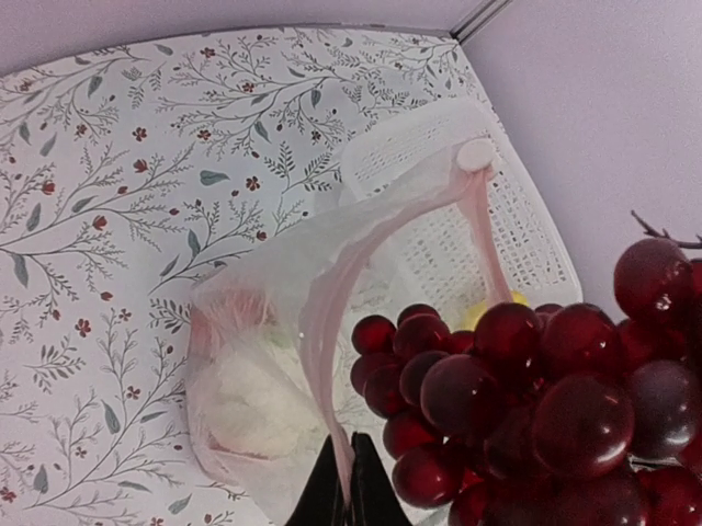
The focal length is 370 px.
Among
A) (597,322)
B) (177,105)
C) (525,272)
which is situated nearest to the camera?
(597,322)

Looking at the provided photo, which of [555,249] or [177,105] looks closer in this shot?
[177,105]

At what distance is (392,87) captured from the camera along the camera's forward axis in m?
0.53

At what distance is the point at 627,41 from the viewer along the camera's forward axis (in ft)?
1.39

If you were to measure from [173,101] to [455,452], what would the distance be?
0.44 m

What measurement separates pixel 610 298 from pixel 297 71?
69.1cm

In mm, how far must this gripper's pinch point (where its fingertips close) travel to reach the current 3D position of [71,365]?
327

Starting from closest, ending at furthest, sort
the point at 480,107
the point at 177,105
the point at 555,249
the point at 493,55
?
the point at 177,105 → the point at 480,107 → the point at 555,249 → the point at 493,55

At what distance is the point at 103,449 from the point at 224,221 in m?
0.27

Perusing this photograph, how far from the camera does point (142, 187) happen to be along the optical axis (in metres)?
0.34

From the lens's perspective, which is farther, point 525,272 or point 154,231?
point 525,272

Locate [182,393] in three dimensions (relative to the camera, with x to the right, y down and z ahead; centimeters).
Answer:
(-16.1, 13.2, 32.4)

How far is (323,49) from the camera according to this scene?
0.49 meters

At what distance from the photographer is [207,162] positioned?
38.2 cm

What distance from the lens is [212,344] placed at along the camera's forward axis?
0.33m

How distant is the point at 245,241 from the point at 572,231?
61.0 cm

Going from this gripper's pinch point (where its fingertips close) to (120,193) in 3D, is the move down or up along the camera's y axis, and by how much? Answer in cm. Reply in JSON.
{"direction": "up", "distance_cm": 11.9}

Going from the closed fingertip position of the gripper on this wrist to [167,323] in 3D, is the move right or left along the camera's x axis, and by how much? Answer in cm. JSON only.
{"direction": "left", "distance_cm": 17.6}

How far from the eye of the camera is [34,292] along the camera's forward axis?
27.5 cm

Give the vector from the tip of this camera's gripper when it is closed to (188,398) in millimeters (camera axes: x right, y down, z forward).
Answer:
(-154, 83, 228)

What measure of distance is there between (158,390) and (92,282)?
0.12 metres

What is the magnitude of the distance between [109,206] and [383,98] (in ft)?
1.30

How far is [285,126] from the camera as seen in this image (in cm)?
43.4

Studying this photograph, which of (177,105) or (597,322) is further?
(177,105)

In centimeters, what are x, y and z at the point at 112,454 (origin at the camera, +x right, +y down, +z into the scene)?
(-22.7, 18.9, 27.8)

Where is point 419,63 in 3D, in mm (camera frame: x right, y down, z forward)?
(123, -335, 573)

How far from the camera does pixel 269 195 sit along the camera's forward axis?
1.335 feet
